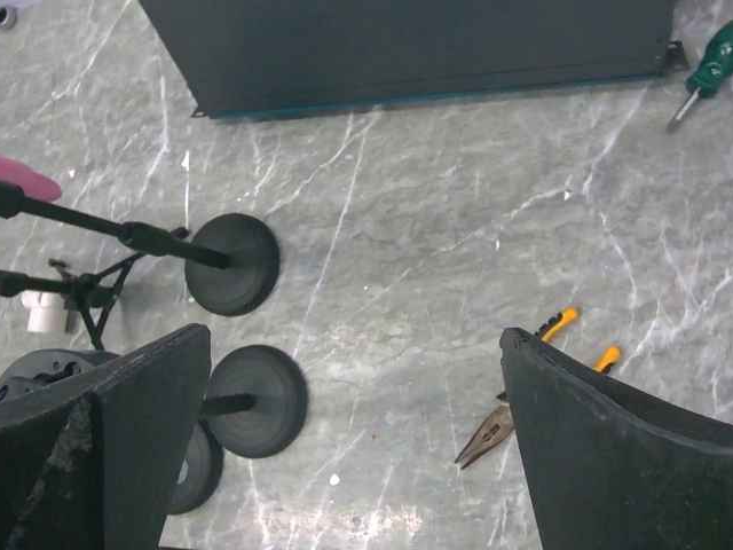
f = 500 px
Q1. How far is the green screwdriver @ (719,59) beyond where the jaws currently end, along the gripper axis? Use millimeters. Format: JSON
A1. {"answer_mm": 300}

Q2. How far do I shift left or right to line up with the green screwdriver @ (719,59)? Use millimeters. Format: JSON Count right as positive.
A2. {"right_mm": 281}

